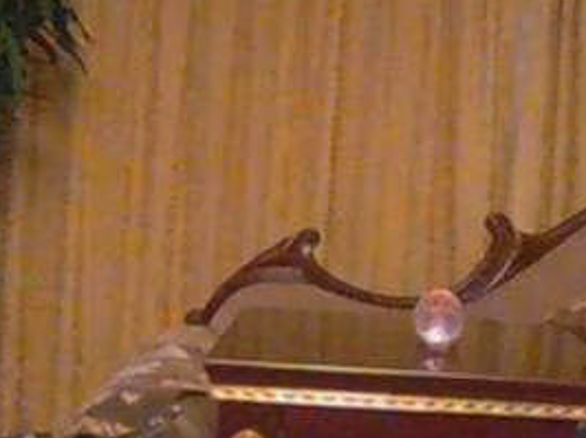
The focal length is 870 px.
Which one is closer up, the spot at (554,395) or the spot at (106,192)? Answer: the spot at (554,395)
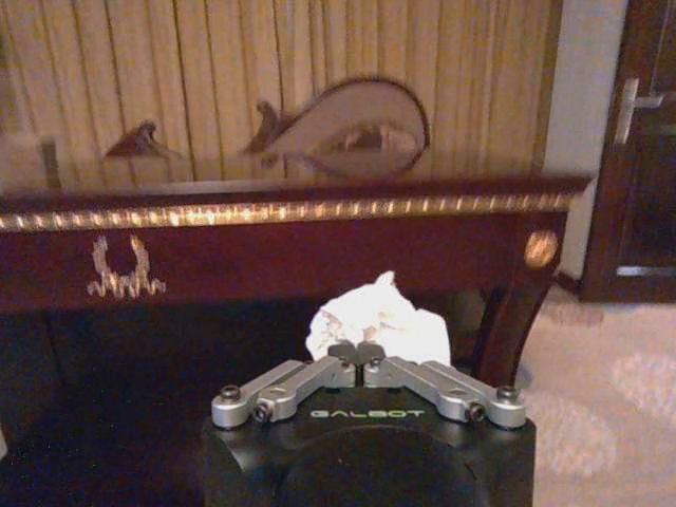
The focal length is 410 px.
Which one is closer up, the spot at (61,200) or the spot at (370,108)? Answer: the spot at (61,200)
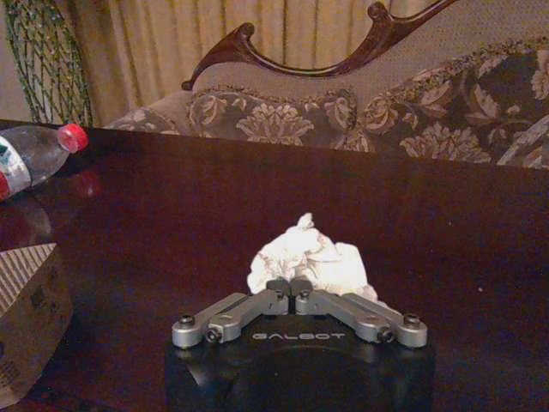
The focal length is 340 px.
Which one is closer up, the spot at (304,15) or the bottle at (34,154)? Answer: the bottle at (34,154)
